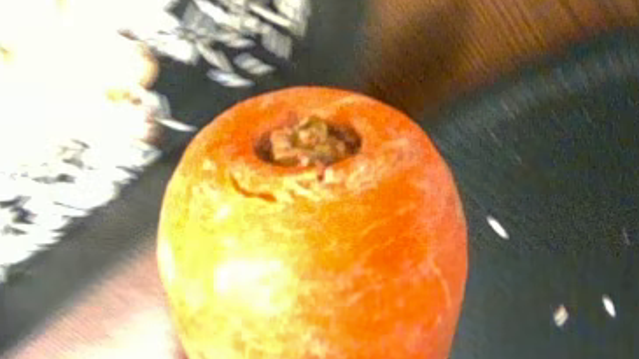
Prompt: Looking at this photo, what's the depth of the spot at 603,70? A rough figure will do.
Response: 191 mm

Prompt: Looking at this photo, what's the depth of the spot at 6,351? A rough figure will do.
Response: 185 mm

Prompt: Looking at this photo, what's the depth of the spot at 240,244? A rough figure will do.
Response: 62 mm

Prompt: Looking at this photo, what's the depth of the spot at 205,193? A rough figure will do.
Response: 67 mm

